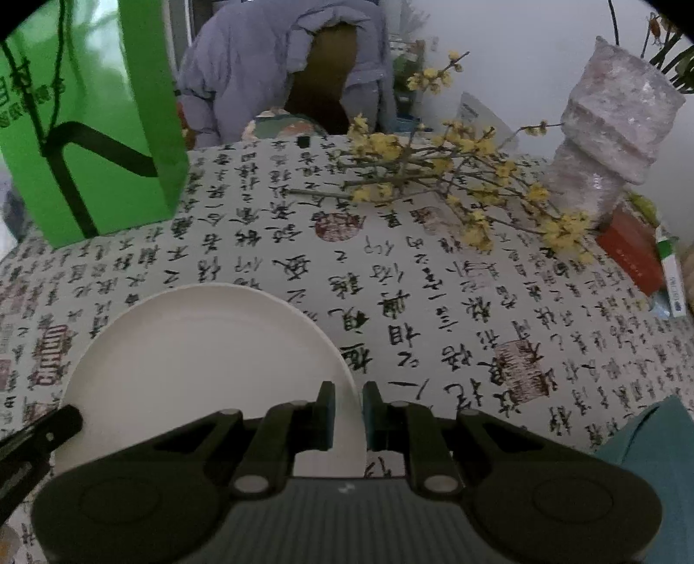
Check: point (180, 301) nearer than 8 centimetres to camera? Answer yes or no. no
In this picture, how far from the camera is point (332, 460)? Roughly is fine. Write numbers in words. fifteen centimetres
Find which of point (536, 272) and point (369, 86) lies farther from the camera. point (369, 86)
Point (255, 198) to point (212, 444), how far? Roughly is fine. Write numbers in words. twenty-eight centimetres
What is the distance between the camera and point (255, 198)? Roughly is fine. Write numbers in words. thirty centimetres
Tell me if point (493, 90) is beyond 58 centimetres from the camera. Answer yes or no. yes
